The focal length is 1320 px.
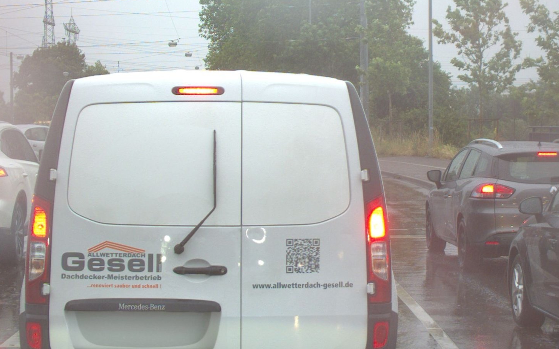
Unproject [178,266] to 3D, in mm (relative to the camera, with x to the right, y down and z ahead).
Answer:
(-442, 401, 5771)

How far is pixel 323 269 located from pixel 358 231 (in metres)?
0.23

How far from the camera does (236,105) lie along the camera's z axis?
5823 mm

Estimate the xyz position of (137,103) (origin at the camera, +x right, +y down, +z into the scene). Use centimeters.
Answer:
(-63, -31, 587)

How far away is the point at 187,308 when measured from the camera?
5767 mm

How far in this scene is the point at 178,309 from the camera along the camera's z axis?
18.9ft

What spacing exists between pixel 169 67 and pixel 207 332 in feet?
3.83

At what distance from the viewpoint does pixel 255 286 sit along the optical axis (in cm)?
577

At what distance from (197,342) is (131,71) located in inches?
47.9

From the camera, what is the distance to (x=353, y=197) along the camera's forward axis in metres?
5.81

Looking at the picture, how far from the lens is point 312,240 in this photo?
5.82m

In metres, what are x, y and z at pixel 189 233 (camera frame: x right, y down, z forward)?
(-0.40, 0.26, 5.77)

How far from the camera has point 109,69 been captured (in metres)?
5.76

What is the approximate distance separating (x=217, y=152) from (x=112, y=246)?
0.62 m

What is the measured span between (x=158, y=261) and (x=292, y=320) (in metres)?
0.64

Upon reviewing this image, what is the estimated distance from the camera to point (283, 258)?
5.81 metres

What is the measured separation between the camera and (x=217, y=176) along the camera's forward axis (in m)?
5.77

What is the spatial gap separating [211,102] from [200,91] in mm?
624
